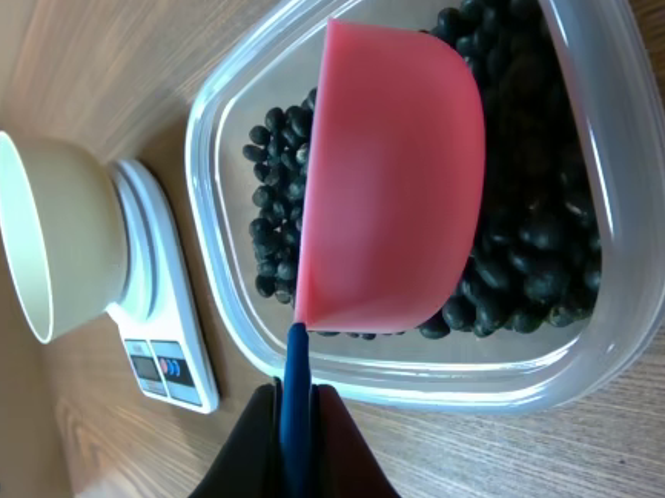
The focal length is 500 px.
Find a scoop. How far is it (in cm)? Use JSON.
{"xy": [397, 145], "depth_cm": 10.3}
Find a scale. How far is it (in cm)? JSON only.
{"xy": [154, 312], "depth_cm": 40.5}
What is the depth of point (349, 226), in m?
0.103
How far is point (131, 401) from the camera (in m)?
0.589
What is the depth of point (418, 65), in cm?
10.8
